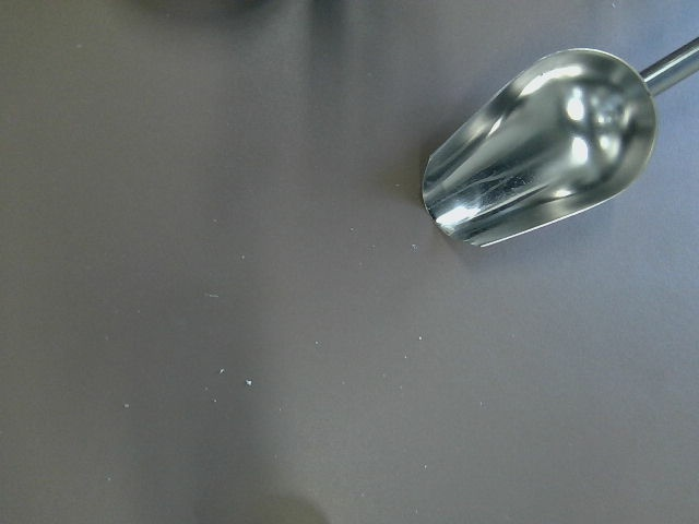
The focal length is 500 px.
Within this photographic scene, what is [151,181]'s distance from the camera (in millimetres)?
330

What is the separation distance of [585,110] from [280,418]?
28.0cm

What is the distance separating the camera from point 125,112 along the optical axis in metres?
0.330

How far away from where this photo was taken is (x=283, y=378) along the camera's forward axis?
1.096ft

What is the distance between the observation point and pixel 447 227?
1.106 feet

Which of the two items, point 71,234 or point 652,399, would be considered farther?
point 652,399

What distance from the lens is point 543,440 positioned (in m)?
0.345

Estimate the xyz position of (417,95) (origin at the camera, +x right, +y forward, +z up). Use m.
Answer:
(0.046, 0.345, 0.113)

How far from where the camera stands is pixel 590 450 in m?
0.348

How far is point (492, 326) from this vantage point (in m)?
0.345

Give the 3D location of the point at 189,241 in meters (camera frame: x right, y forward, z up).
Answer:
(-0.106, 0.331, 0.012)

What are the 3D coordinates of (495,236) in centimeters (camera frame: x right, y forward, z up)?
(9.5, 33.3, 1.6)

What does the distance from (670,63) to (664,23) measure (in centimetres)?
7.6

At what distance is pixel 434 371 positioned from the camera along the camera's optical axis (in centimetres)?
34.1

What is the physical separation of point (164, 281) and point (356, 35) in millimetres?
209

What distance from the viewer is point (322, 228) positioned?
33.8cm

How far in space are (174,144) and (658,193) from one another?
335 mm

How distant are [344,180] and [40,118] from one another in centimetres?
20.1

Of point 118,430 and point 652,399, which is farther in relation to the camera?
point 652,399

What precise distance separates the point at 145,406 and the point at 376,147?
0.228 meters
